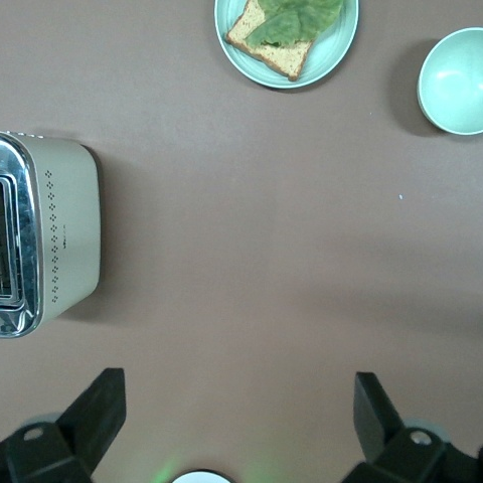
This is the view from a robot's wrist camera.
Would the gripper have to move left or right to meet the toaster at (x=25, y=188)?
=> Left.
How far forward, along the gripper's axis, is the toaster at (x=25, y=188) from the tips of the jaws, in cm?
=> Still 28.3 cm.
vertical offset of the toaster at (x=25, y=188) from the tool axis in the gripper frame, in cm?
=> Move the gripper 10.2 cm up.
